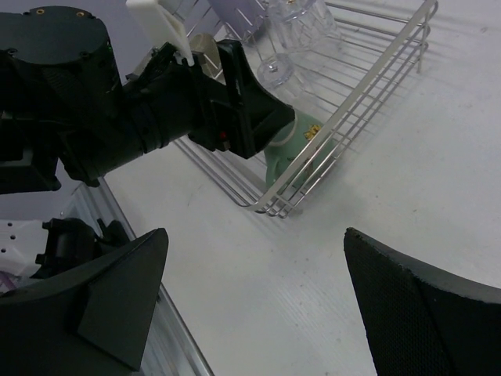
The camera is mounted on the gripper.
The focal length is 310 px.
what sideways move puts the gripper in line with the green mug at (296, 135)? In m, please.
0.045 to the right
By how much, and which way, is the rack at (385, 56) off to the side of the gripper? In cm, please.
12.4 to the right
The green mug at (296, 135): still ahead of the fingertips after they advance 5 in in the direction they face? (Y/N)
Y
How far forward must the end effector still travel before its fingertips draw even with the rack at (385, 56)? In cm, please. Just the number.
20.5
